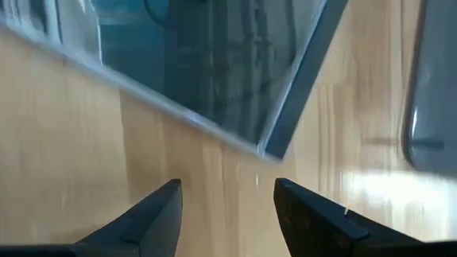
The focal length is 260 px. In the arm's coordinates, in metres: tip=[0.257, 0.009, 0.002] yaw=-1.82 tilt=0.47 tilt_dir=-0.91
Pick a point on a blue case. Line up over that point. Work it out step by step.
Blue case: pixel (211, 56)
Going straight down, the gripper lands at: (216, 183)
Gap right in the image ≈ -0.006 m
Gap up in the image ≈ 0.059 m
Image right, in the arm's axes = (cos(yaw), sin(yaw)) = (cos(-1.82), sin(-1.82)) = (-0.247, -0.969)
Image up, in the arm's axes = (-sin(yaw), cos(yaw)) = (0.969, -0.247)
Move = gap right · image right + gap up · image up = -0.006 · (-0.247, -0.969) + 0.059 · (0.969, -0.247) = (0.059, -0.009) m
Target = tip + move = (0.257, 0.009) + (0.059, -0.009) = (0.316, 0.000) m
Length of the move = √(0.059² + (-0.009)²) = 0.060 m
Already lined up (within 0.02 m)? 0.060 ≥ 0.02, so no
